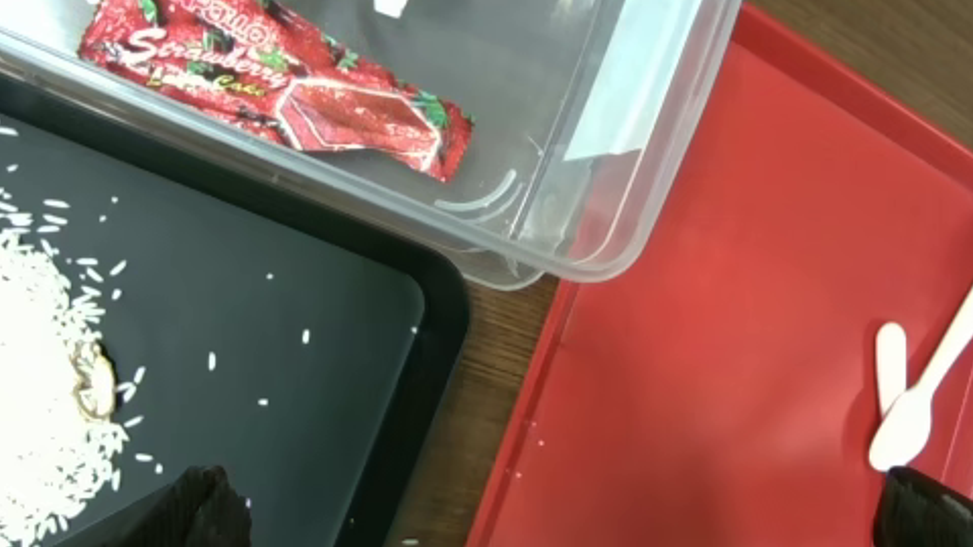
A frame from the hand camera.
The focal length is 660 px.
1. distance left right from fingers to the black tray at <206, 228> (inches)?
Left 5.2 in.
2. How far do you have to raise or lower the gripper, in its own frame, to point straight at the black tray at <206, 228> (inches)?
Down 0.9 in.
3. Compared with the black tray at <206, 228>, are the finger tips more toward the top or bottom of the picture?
Bottom.
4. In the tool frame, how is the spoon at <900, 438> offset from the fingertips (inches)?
Right 7.4 in, down 6.8 in, forward 8.5 in.
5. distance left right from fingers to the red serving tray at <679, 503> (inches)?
Right 2.3 in.
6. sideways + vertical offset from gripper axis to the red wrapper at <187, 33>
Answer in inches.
Left 5.3 in, up 1.8 in.
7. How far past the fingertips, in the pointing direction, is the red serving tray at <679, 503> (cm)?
~17.2 cm.
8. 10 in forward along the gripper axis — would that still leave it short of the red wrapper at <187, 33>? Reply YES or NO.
NO.
